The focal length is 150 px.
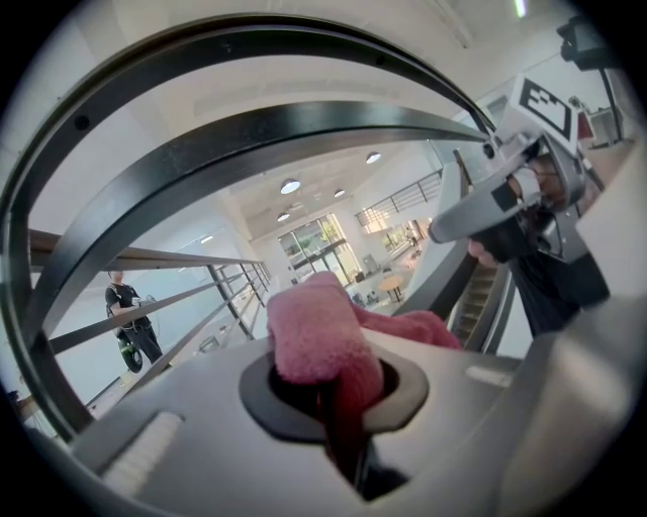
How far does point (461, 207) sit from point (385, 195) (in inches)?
268.26

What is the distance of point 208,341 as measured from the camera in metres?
1.336

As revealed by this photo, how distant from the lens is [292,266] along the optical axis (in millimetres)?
7028

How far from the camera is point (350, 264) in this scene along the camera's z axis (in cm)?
715.5

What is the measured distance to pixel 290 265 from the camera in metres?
7.024

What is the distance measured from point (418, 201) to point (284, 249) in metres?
6.001

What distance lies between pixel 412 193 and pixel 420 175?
2.342ft

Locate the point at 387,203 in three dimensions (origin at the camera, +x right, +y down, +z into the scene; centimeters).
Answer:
(266.4, -205.7, 602.4)

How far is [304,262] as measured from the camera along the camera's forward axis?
7090 millimetres

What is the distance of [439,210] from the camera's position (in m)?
2.616

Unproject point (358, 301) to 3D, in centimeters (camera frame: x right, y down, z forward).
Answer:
(145.6, 215.4, 633.1)

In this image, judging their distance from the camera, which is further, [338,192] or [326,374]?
[338,192]

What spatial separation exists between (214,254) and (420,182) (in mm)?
7044

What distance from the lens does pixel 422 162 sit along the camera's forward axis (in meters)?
4.325

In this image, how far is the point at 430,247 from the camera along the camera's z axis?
2.359 metres

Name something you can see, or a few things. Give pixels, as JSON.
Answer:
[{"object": "handrail", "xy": [253, 132]}, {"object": "cloth", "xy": [313, 339]}]
